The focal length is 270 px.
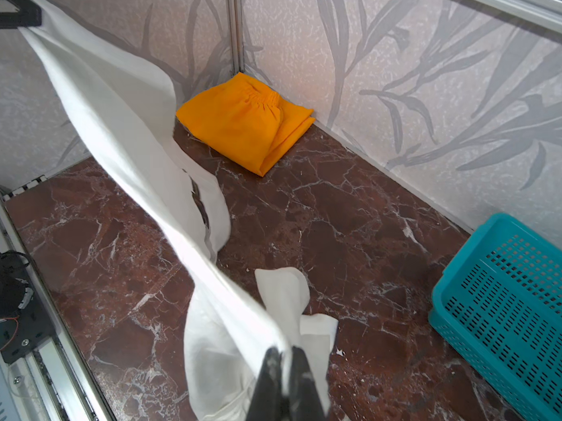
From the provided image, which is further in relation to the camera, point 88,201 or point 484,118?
point 88,201

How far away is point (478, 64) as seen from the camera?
0.47m

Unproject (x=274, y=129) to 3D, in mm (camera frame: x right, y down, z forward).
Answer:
(-18, -194, 686)

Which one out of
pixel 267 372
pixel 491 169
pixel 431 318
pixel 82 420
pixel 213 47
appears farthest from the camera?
pixel 213 47

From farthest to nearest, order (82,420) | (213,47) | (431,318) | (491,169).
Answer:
(213,47)
(491,169)
(431,318)
(82,420)

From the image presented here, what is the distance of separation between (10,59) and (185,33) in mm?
394

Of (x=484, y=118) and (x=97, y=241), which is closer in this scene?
(x=484, y=118)

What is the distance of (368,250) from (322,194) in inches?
6.41

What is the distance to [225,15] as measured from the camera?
80.0 cm

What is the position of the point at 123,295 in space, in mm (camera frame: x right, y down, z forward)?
(-293, 148, 510)

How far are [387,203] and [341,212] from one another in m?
0.12

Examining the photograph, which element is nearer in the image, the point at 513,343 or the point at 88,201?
the point at 513,343

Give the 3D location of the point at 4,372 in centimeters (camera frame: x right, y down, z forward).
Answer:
(-43.8, 23.9, 43.5)

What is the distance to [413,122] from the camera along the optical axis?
0.61 m

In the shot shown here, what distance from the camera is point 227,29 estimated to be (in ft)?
2.74

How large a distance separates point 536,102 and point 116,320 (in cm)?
79.7

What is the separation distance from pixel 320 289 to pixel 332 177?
0.28 m

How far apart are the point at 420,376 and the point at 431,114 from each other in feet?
1.56

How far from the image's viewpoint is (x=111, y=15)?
61.4 centimetres

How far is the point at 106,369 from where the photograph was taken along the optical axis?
448 mm

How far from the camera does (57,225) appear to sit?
1.887 ft

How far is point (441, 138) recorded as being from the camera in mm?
587

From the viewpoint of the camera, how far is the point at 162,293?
0.51m
